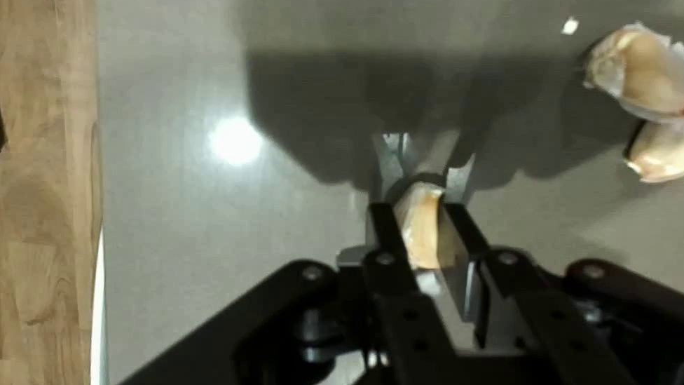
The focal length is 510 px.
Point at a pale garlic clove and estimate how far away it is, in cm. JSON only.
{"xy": [662, 158], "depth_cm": 16.2}
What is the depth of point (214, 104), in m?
0.162
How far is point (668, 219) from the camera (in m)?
0.186
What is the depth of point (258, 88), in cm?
16.0
